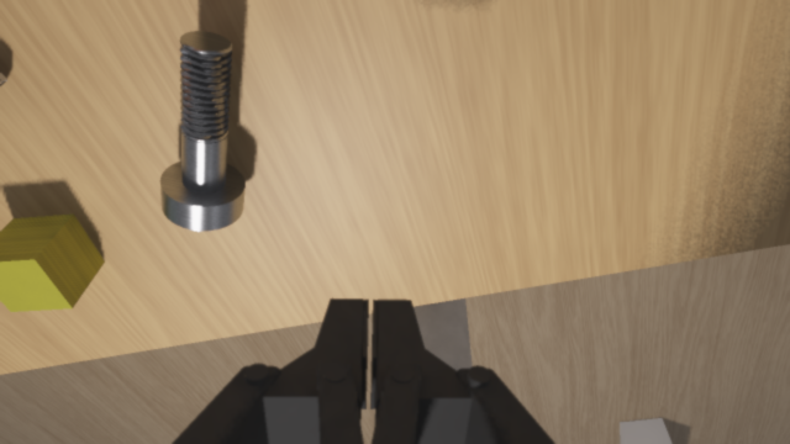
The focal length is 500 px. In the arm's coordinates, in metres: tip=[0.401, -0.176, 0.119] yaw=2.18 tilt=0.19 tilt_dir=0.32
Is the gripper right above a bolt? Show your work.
Bolt: pixel (204, 141)
Spot straight below the gripper: (387, 144)
Gap right in the picture ≈ -0.063 m
Gap up in the picture ≈ 0.010 m
Picture right, in the arm's axes = (cos(yaw), sin(yaw)) = (cos(2.18), sin(2.18)) = (-0.572, 0.820)
Picture up, in the arm's axes = (-sin(yaw), cos(yaw)) = (-0.820, -0.572)
Move = gap right × picture right + gap up × picture up = -0.063 × (-0.572, 0.820) + 0.010 × (-0.820, -0.572) = (0.028, -0.057) m
New position = tip + move = (0.401, -0.176) + (0.028, -0.057) = (0.429, -0.233) m
Distance to move = √(0.028² + (-0.057)²) = 0.064 m
Lined up (within 0.02 m)? 0.064 ≥ 0.02, so no
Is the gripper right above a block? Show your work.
Block: pixel (46, 263)
Spot straight below the gripper: (387, 144)
Gap right in the picture ≈ -0.138 m
Gap up in the picture ≈ -0.050 m
Picture right, in the arm's axes = (cos(yaw), sin(yaw)) = (cos(2.18), sin(2.18)) = (-0.572, 0.820)
Picture up, in the arm's axes = (-sin(yaw), cos(yaw)) = (-0.820, -0.572)
Move = gap right × picture right + gap up × picture up = -0.138 × (-0.572, 0.820) + (-0.050) × (-0.820, -0.572) = (0.120, -0.085) m
New position = tip + move = (0.401, -0.176) + (0.120, -0.085) = (0.521, -0.261) m
Distance to move = √(0.120² + (-0.085)²) = 0.147 m
Lined up (within 0.02 m)? 0.147 ≥ 0.02, so no
